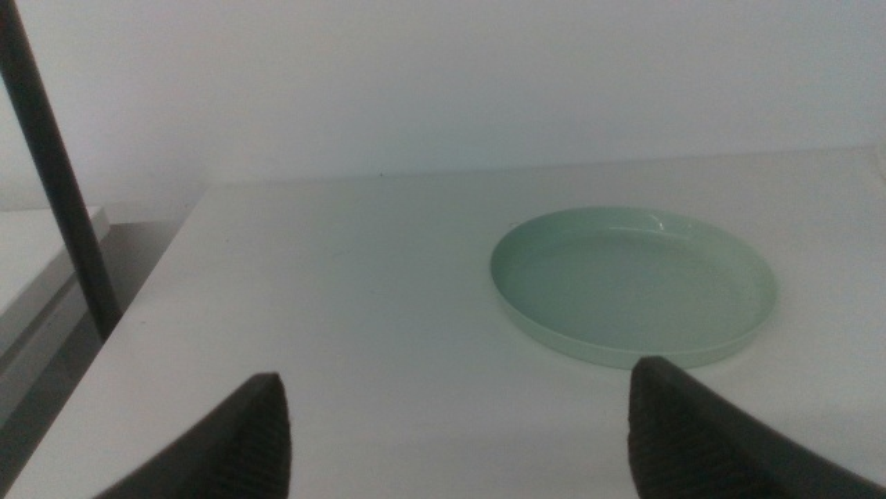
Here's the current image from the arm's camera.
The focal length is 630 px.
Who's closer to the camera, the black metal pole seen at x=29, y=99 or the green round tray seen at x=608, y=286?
The black metal pole

